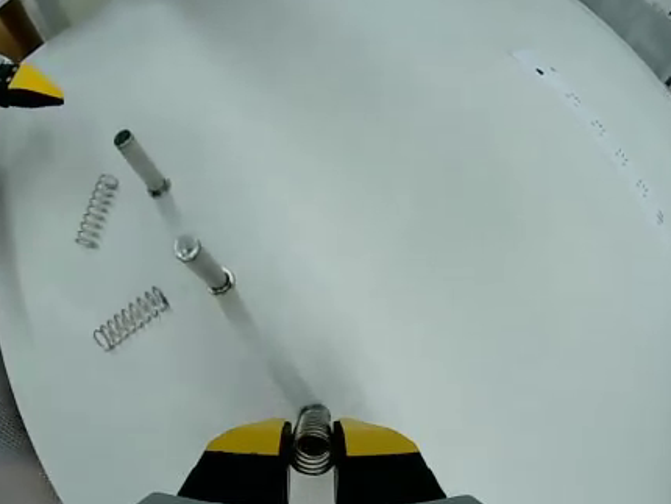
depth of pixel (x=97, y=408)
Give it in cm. 14.4
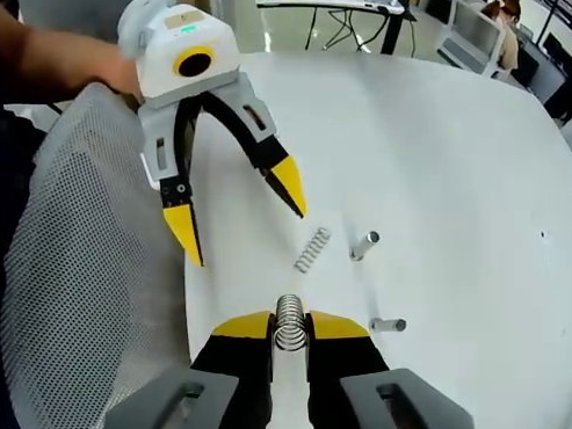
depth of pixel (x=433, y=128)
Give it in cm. 35.6
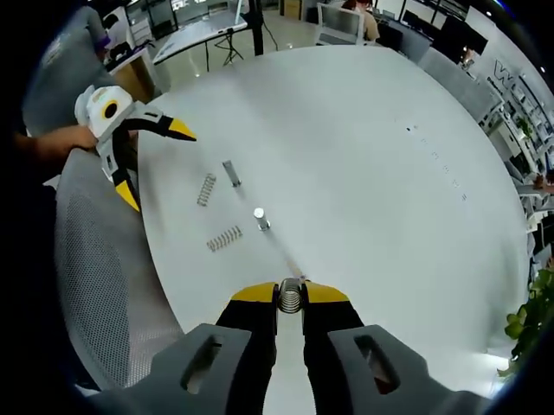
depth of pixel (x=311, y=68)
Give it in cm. 42.4
